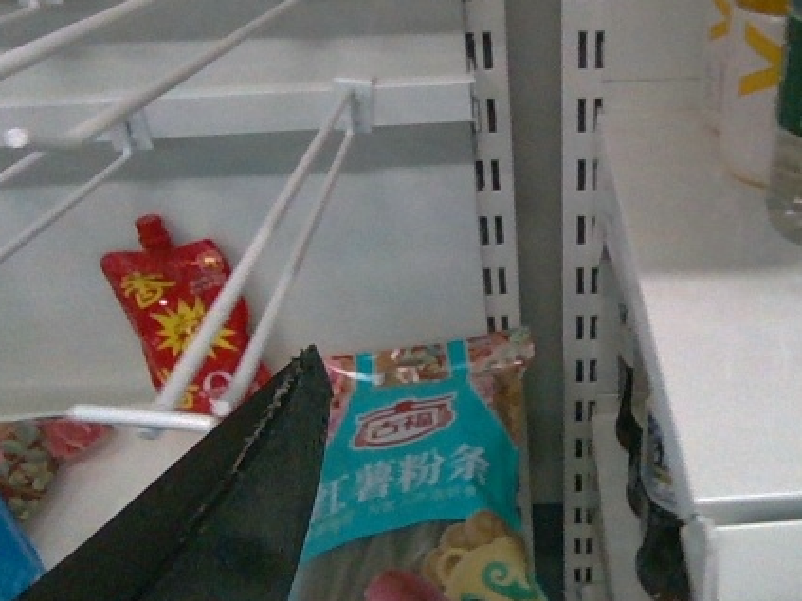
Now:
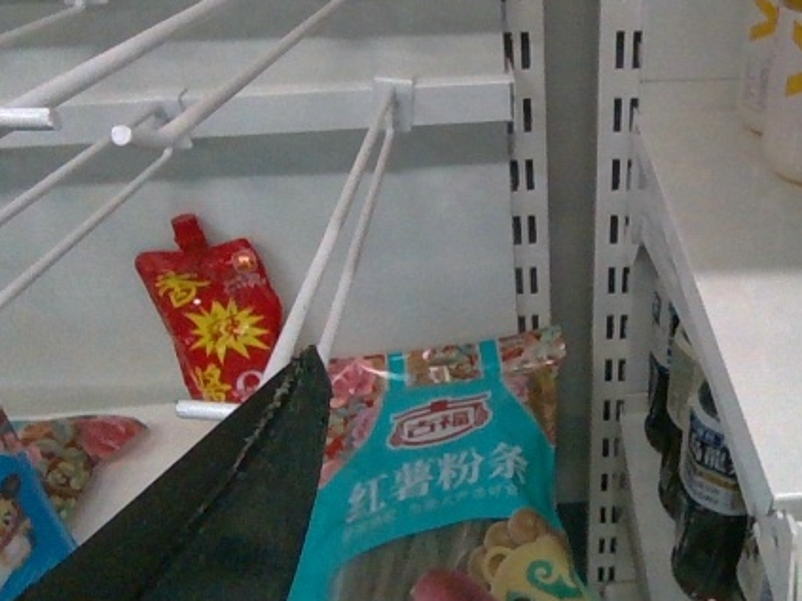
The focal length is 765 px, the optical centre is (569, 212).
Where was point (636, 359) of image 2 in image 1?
[606, 359]
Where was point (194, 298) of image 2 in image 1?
[160, 299]
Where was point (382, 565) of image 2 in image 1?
[339, 567]
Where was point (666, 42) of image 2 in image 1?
[628, 42]
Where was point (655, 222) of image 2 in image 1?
[614, 224]
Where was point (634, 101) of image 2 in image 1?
[598, 101]
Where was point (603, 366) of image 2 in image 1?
[574, 367]
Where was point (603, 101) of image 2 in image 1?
[567, 101]
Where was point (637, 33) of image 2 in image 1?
[600, 32]
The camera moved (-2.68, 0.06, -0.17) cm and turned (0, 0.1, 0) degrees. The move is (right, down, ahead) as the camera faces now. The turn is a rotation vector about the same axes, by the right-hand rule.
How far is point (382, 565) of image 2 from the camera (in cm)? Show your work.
Match in image 1: (339, 567)
Lens distortion: small
Corrected for the turn = (339, 567) rotated by (0, -0.1, 0) degrees = (338, 567)
Disparity in x = 338 − 382 = -44 px
Pixels from centre = 338 − 569 = -231 px
Depth = (focal length × move right − pixels from centre × move ahead) / disparity = (765 × (-2.68) − (-231) × (-0.17)) / (-44) = (-2050.2 − 39.27) / (-44) = -2089.47 / (-44) = 47.5 cm
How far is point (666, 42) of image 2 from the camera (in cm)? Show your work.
Match in image 1: (628, 42)
Lens distortion: small
Corrected for the turn = (628, 42) rotated by (0, -0.1, 0) degrees = (627, 42)
Disparity in x = 627 − 666 = -39 px
Pixels from centre = 627 − 569 = 58 px
Depth = (focal length × move right − pixels from centre × move ahead) / disparity = (765 × (-2.68) − 58 × (-0.17)) / (-39) = (-2050.2 − (-9.86)) / (-39) = -2040.34 / (-39) = 52.3 cm
